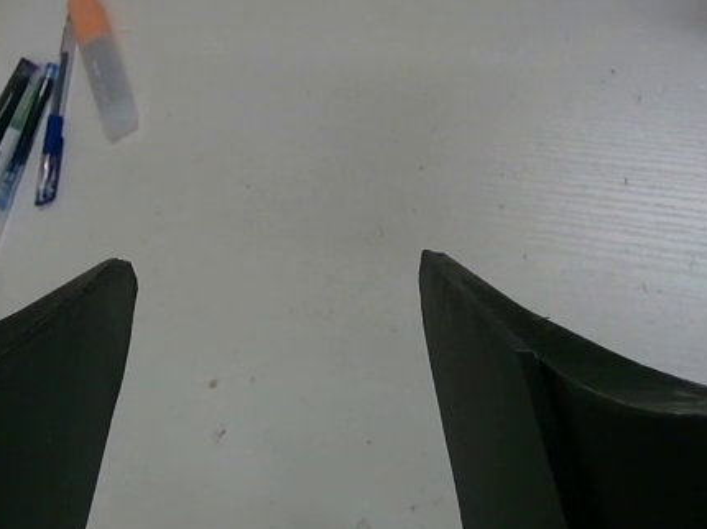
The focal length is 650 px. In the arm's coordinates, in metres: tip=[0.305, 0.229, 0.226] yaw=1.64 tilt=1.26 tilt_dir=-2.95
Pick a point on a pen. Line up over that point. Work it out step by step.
Pen: pixel (5, 191)
Going straight down, the gripper lands at: (437, 358)
Offset right in the image ≈ -0.287 m
Offset up in the image ≈ 0.126 m
Image right, in the arm's axes = (cos(yaw), sin(yaw)) = (cos(1.64), sin(1.64)) = (-0.069, 0.998)
Image up, in the arm's axes = (-sin(yaw), cos(yaw)) = (-0.998, -0.069)
Move = offset right * image right + offset up * image up = -0.287 * (-0.069, 0.998) + 0.126 * (-0.998, -0.069) = (-0.106, -0.295) m
New position = tip + move = (0.305, 0.229) + (-0.106, -0.295) = (0.199, -0.066) m
Length of the move = sqrt((-0.106)^2 + (-0.295)^2) = 0.313 m
Lined up before moving (within 0.02 m)? 0.313 >= 0.02, so no
